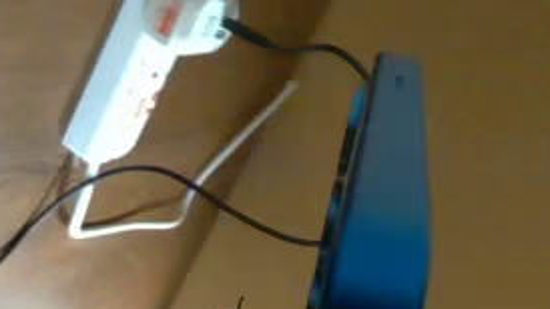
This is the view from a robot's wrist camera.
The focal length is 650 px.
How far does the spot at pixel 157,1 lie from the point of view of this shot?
The depth is 15.9 in.
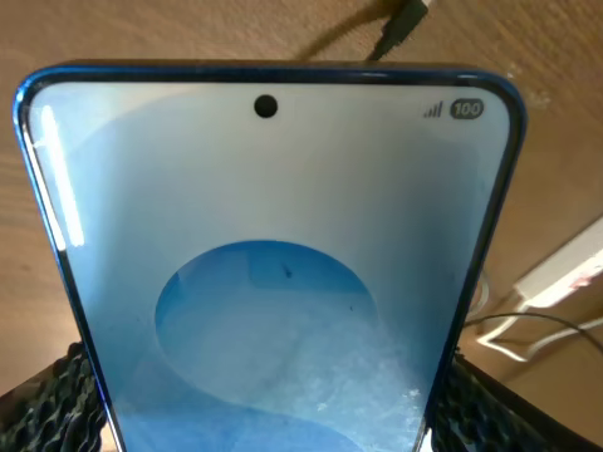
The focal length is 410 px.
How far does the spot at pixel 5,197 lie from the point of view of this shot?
The depth is 6.6 in.
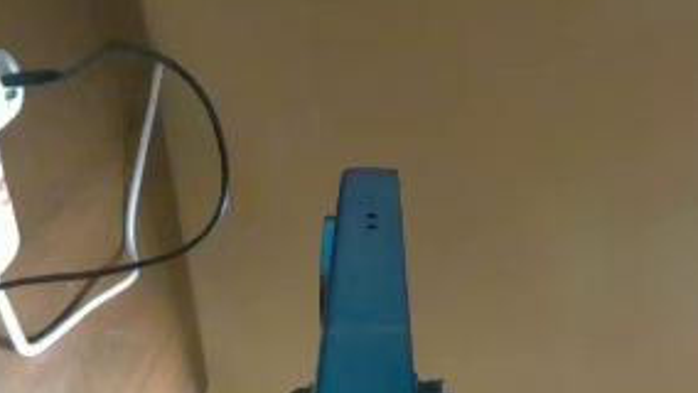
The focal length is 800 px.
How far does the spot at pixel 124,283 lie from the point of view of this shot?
The depth is 31.6 in.
